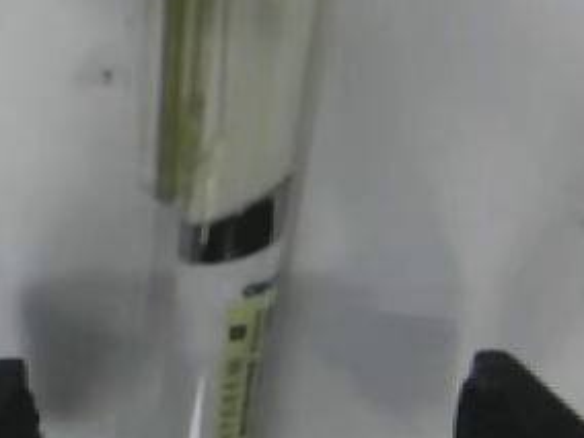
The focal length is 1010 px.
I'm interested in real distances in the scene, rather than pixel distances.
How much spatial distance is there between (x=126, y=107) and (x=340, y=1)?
2.6cm

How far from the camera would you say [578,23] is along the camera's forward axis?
0.358 ft

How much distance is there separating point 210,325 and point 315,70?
0.030 metres

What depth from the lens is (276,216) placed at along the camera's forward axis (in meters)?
0.108

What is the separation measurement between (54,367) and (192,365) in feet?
0.065

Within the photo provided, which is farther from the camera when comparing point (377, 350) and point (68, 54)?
point (377, 350)

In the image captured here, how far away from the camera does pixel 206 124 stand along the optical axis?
10.2 cm

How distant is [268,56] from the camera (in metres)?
0.099

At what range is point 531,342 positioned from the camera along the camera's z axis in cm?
12.8

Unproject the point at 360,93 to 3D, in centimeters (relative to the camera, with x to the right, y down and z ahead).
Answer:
(0.8, -1.4, 11.1)

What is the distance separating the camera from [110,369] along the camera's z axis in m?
0.125

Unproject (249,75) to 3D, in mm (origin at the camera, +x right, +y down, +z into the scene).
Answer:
(-4, -14, 99)

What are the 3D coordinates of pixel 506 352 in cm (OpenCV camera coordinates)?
(2.7, 1.7, 12.8)

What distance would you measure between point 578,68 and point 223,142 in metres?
0.040

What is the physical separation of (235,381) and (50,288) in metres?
0.025

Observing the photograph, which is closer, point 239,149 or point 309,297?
point 239,149

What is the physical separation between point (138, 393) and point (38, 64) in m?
0.044

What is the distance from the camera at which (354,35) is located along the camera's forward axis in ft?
0.353

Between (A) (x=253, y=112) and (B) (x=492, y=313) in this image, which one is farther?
(B) (x=492, y=313)

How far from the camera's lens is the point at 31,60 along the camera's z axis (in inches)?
4.16

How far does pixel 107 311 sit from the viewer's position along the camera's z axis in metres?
0.121
